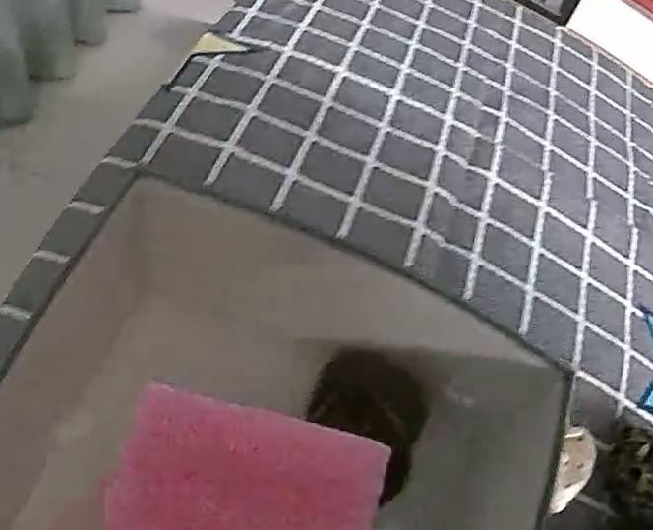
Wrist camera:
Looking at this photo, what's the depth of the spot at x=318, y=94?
429 mm
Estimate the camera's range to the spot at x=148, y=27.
1281 mm
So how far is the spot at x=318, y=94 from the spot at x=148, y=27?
1029 mm
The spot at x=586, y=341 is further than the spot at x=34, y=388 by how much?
168 mm
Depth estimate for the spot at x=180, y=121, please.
387 mm
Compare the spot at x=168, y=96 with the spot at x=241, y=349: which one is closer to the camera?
the spot at x=241, y=349
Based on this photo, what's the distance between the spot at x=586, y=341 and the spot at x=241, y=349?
232 mm
